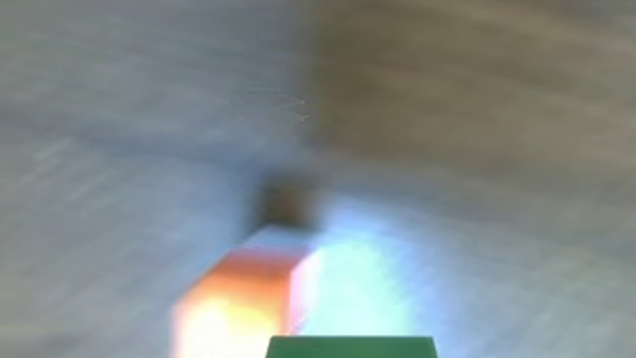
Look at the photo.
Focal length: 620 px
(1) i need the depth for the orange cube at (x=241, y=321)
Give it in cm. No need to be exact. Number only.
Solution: 19
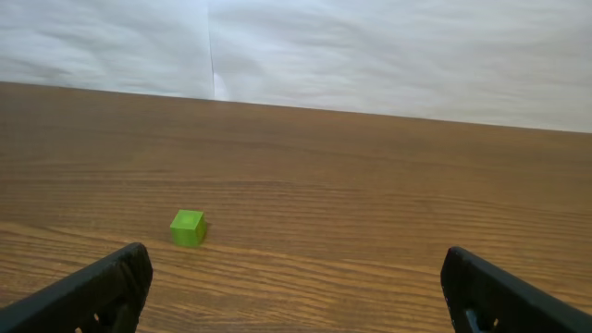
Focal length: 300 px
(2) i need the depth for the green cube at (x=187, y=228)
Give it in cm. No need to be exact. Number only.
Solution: 31
